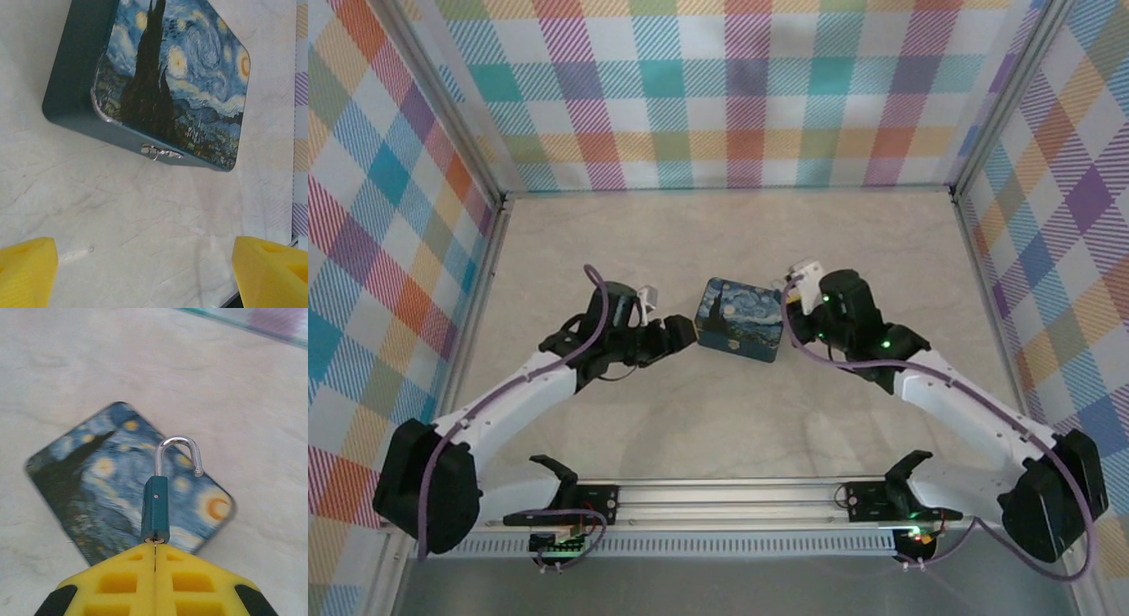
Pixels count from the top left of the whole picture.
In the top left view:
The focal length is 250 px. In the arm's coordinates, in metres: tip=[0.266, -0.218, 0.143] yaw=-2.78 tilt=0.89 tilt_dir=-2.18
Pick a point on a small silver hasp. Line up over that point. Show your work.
Small silver hasp: pixel (159, 153)
Where the gripper would land: (18, 204)
Gap right in the image ≈ 0.089 m
Gap up in the image ≈ 0.036 m
Image right, in the arm's axes = (cos(yaw), sin(yaw)) = (cos(-2.78), sin(-2.78)) = (-0.935, -0.354)
Image up, in the arm's axes = (-sin(yaw), cos(yaw)) = (0.354, -0.935)
Move = gap right × image right + gap up × image up = 0.089 × (-0.935, -0.354) + 0.036 × (0.354, -0.935) = (-0.070, -0.065) m
Goal = tip + move = (0.266, -0.218) + (-0.070, -0.065) = (0.196, -0.283) m
Length of the move = √((-0.070)² + (-0.065)²) = 0.096 m
Lined up before the move (within 0.02 m)? 0.096 ≥ 0.02, so no
